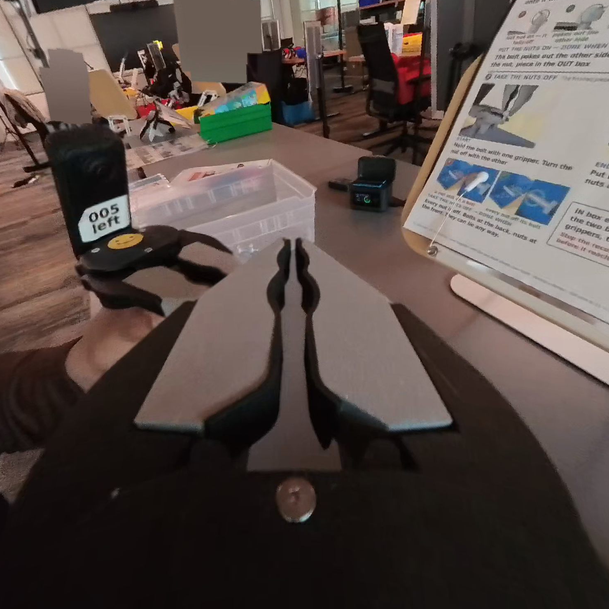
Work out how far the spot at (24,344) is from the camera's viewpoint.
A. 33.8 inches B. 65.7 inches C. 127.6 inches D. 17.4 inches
B

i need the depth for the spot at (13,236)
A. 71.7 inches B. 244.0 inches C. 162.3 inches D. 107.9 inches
D

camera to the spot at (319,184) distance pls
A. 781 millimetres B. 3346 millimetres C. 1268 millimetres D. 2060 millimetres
A

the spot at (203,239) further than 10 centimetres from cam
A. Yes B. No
A

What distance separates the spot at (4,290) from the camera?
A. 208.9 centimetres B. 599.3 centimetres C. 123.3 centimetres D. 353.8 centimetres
A

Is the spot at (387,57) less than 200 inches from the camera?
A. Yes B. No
A

